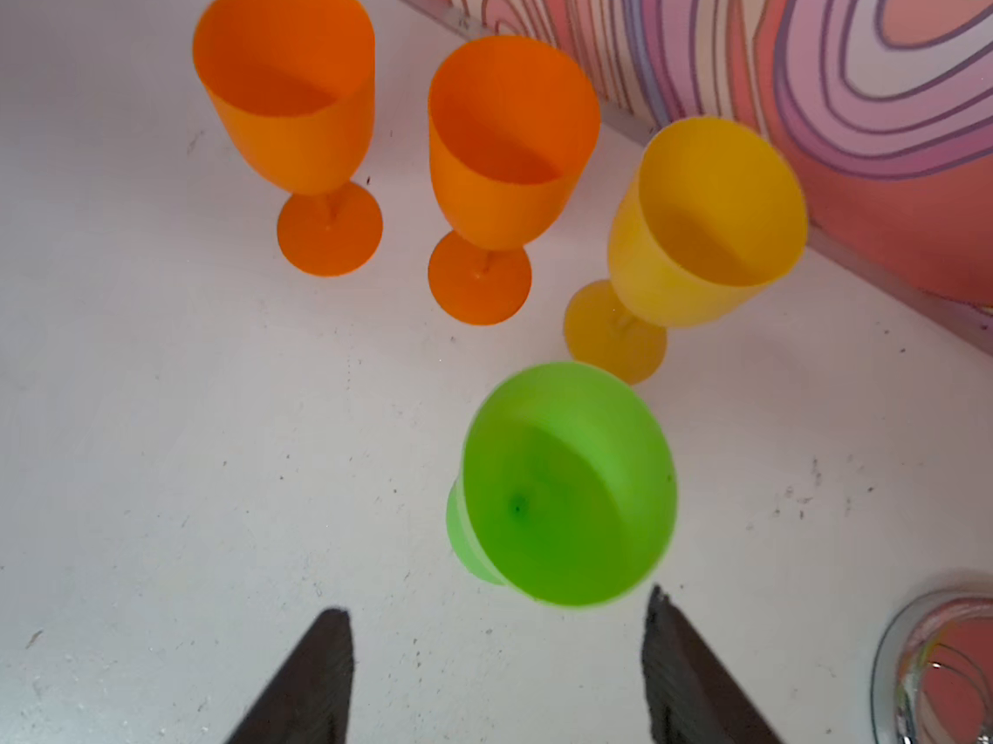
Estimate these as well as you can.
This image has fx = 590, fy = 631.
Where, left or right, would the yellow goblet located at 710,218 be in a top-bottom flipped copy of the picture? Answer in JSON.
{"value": "right"}
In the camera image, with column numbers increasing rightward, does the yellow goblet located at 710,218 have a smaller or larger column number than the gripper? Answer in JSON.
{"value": "larger"}
